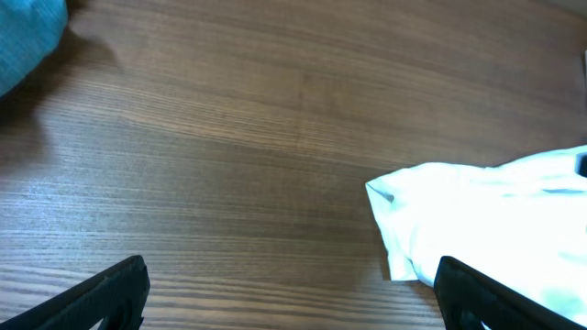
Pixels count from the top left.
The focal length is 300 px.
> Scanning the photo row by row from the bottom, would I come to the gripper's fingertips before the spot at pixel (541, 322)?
no
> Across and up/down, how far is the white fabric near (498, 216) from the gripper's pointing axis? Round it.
right by 23 cm; down by 13 cm
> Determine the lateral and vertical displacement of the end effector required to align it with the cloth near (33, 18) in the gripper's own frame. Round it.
left by 19 cm; up by 7 cm
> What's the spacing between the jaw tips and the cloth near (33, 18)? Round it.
27 cm
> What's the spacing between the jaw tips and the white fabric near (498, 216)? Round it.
33 cm
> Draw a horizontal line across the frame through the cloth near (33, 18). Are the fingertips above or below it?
below
